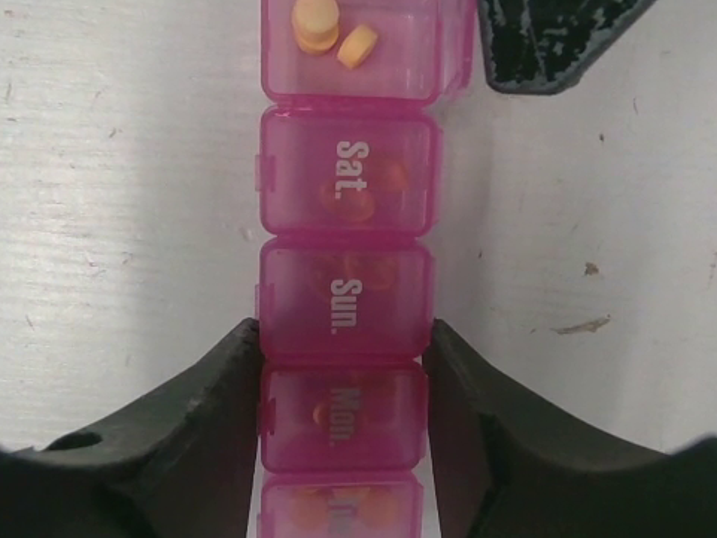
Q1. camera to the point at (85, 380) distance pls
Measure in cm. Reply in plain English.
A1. The camera depth at the point at (85, 380) is 14.9 centimeters.

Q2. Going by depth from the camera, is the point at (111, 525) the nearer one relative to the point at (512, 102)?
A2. Yes.

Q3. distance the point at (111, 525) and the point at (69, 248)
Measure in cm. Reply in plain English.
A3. The vector from the point at (111, 525) to the point at (69, 248) has a length of 10.5 centimeters.

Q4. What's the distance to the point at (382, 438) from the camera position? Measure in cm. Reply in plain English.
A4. From where the picture was taken, the point at (382, 438) is about 13.6 centimeters away.

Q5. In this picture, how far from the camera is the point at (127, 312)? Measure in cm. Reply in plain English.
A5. The estimated depth of the point at (127, 312) from the camera is 14.7 centimeters.

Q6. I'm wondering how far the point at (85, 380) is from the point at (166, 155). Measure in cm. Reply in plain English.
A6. The segment joining the point at (166, 155) and the point at (85, 380) has a length of 6.2 centimeters.

